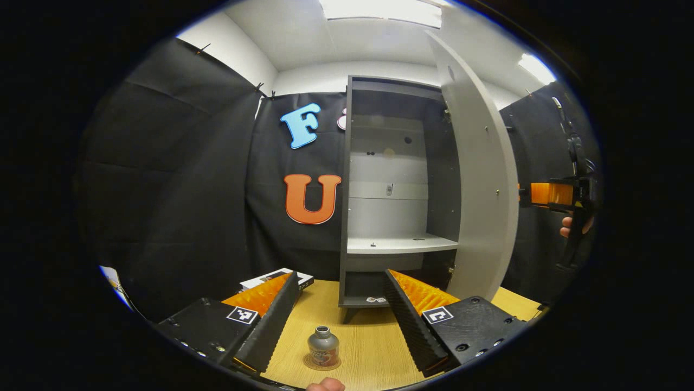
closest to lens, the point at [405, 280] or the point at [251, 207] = point at [405, 280]
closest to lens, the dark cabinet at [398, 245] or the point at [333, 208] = dark cabinet at [398, 245]
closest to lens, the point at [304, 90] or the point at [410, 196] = point at [410, 196]
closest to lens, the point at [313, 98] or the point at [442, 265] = point at [442, 265]
